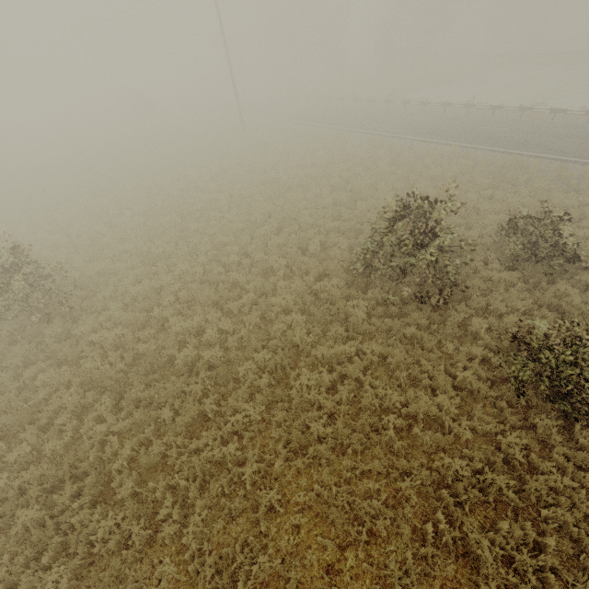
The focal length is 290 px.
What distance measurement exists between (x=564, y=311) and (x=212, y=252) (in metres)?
12.3

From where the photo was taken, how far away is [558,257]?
8.81m

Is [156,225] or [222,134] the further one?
[222,134]

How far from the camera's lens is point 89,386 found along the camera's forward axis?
26.2ft

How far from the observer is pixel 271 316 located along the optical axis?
32.1 ft

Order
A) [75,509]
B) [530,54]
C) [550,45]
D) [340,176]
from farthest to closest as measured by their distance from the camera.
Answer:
1. [550,45]
2. [530,54]
3. [340,176]
4. [75,509]

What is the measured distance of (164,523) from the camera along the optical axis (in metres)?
5.64

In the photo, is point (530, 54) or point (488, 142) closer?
point (488, 142)

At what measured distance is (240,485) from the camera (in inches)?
243

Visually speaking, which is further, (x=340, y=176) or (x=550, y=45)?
(x=550, y=45)

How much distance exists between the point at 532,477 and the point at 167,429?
785 cm

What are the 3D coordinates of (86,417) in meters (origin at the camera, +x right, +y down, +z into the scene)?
(-5.32, 3.14, 7.52)

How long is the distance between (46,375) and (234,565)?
7.49 metres

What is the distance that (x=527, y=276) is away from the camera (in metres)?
9.55

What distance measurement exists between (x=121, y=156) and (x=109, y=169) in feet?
8.33

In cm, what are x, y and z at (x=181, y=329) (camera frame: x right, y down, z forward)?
(-356, 112, 931)

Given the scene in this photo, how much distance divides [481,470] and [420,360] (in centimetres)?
263

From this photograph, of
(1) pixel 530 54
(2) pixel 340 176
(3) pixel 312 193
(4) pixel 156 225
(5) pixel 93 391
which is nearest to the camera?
(5) pixel 93 391
